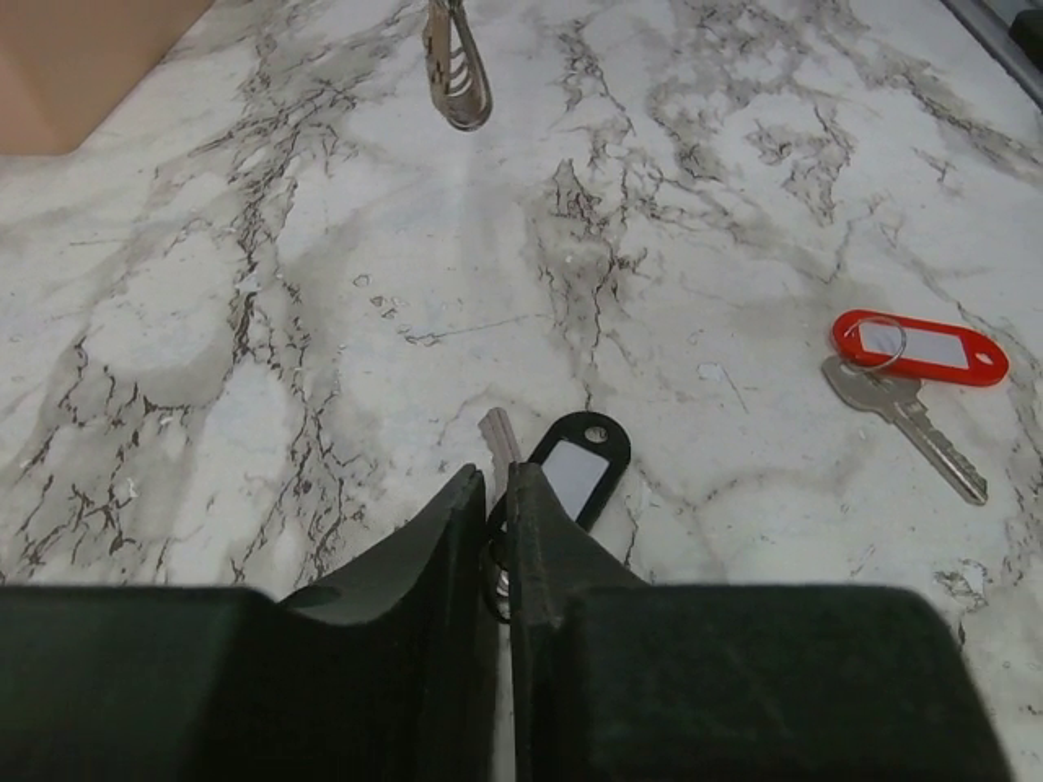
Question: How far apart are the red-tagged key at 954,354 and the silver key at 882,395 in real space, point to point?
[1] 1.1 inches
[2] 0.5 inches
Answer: [1]

